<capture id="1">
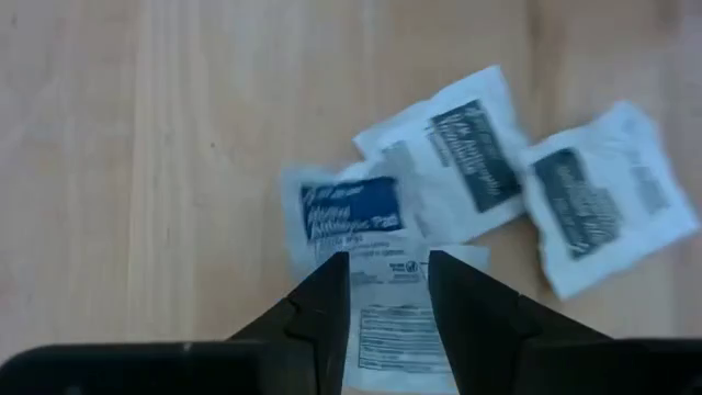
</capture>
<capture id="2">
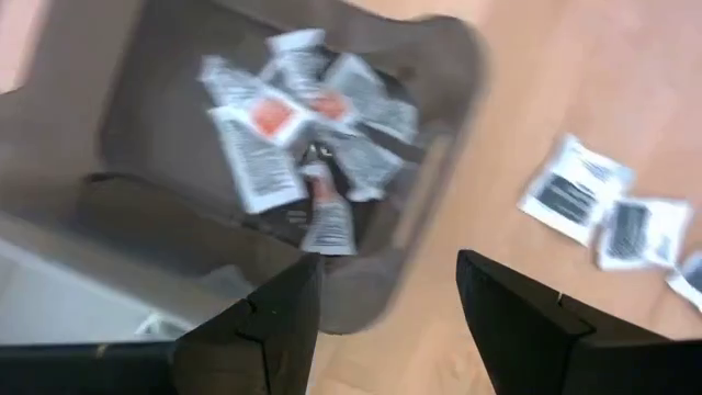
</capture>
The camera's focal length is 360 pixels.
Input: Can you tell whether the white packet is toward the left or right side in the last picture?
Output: right
